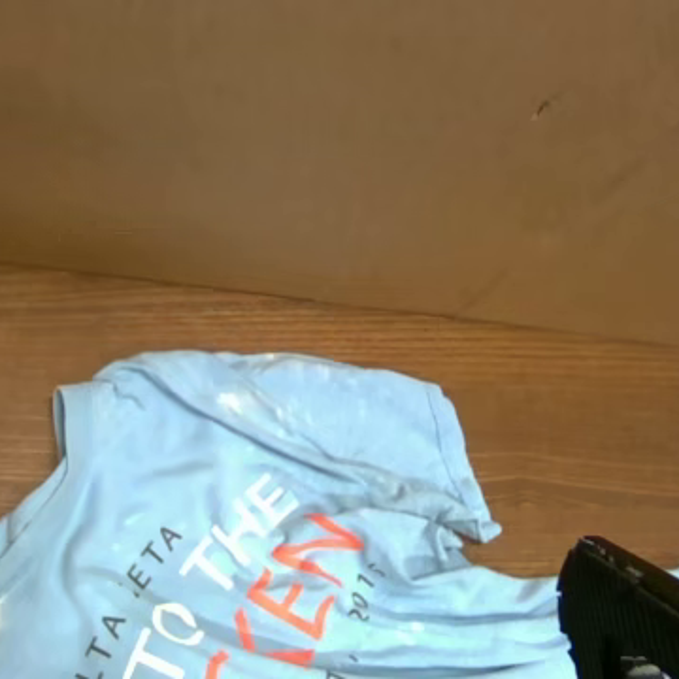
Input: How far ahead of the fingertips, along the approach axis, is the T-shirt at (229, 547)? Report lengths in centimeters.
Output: 23.4
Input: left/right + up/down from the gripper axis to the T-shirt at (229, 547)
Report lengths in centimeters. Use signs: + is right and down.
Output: [-3.2, 22.9]
